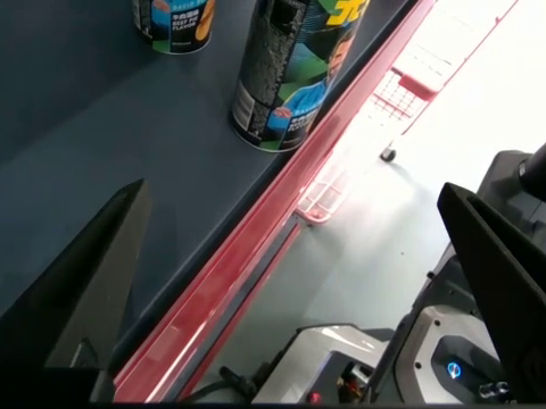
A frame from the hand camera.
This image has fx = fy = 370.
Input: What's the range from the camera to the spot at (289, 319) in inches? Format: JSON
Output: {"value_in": 44.0}
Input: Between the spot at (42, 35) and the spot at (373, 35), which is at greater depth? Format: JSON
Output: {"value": "spot at (373, 35)"}
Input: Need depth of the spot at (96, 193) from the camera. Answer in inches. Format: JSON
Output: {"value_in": 9.6}
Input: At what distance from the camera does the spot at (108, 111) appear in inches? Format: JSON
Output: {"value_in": 10.9}
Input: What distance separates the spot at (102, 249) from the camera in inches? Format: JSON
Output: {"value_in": 3.6}
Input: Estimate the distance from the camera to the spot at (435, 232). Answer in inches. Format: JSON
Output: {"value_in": 56.4}
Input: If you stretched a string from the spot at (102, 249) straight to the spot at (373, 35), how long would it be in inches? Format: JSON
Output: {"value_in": 15.6}
